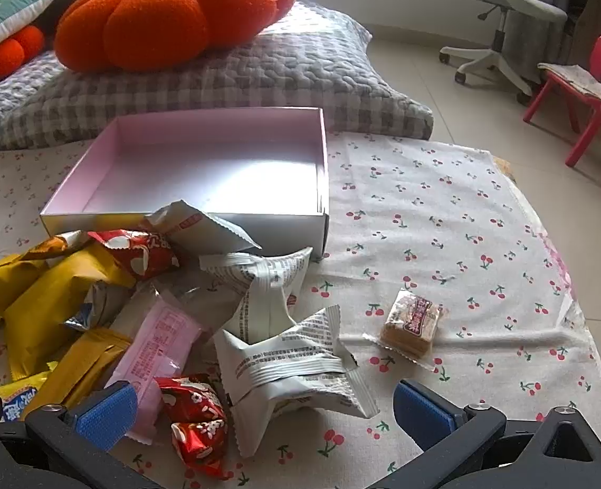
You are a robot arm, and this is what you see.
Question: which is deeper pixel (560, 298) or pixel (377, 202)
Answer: pixel (377, 202)

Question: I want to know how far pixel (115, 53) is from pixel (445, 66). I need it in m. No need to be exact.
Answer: 1.79

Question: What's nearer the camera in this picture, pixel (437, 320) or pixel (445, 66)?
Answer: pixel (437, 320)

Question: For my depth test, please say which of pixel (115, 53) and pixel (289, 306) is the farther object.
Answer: pixel (115, 53)

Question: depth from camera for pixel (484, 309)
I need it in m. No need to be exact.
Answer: 0.29

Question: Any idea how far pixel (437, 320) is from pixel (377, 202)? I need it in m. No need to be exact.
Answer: 0.16

